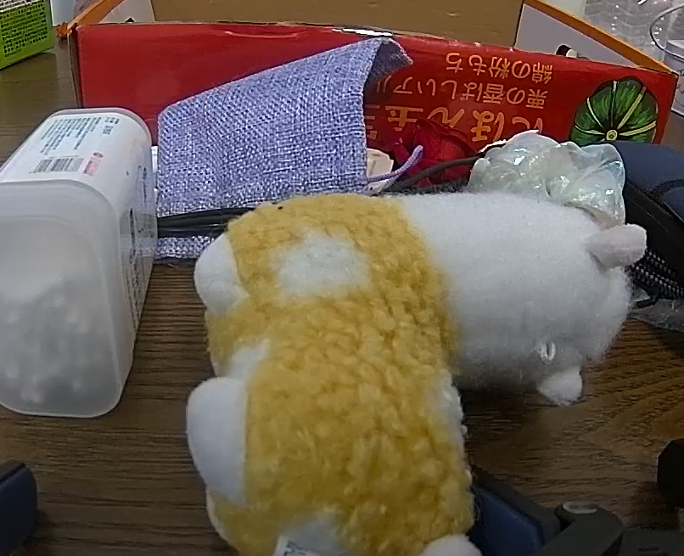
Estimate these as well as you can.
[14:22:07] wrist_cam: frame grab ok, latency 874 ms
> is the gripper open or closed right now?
looks open
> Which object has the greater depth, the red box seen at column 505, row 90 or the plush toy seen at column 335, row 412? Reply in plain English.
Of the pair the red box seen at column 505, row 90 and the plush toy seen at column 335, row 412, the one farther out is the red box.
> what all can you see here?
a stuffed animal, a translucent plastic container, a purple cloth bag, a red box with japanese writing and some black cables on a wooden table.
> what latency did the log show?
874 ms
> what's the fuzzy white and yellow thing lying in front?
a plush toy
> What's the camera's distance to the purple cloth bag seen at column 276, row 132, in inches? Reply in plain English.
Seen from the camera, the purple cloth bag seen at column 276, row 132 lies at a depth of 9.0 inches.
